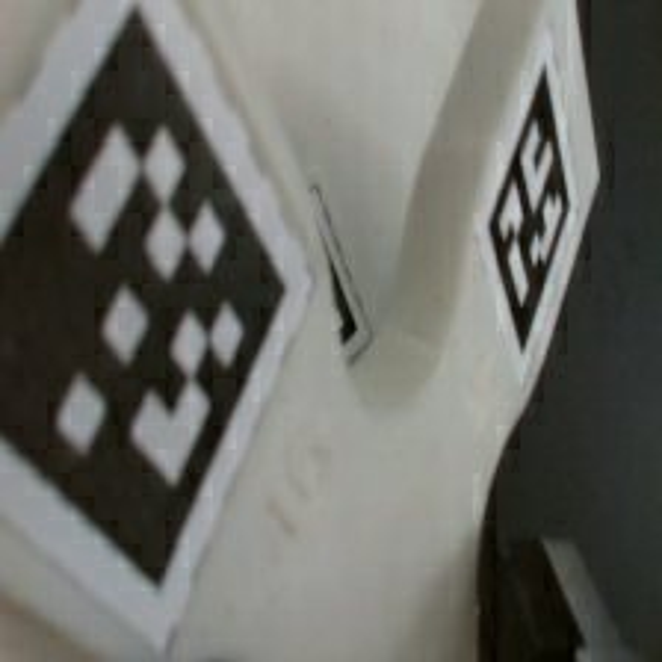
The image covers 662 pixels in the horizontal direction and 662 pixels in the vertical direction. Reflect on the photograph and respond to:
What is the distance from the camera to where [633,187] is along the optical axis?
0.128m

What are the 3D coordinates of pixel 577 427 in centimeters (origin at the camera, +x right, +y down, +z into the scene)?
(6.2, 1.5, 12.0)

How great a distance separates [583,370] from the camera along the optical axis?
122 mm

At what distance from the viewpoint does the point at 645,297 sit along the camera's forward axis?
12.6 centimetres

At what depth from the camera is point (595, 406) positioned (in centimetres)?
12.2

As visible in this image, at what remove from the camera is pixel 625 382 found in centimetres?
12.3

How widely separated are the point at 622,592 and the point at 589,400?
0.028m

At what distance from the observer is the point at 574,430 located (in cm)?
12.0

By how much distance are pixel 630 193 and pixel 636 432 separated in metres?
0.036

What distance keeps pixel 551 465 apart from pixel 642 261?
0.137 ft

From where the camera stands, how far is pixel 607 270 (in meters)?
0.125

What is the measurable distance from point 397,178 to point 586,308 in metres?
0.054

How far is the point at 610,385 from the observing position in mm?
122

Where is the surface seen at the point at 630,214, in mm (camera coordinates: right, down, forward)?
(80, -17, 127)

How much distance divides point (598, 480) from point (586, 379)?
0.015m

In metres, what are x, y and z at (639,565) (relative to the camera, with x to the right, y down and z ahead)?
(0.078, 0.035, 0.120)

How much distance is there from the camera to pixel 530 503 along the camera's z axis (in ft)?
0.384

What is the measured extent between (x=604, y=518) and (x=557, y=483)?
1.4 cm
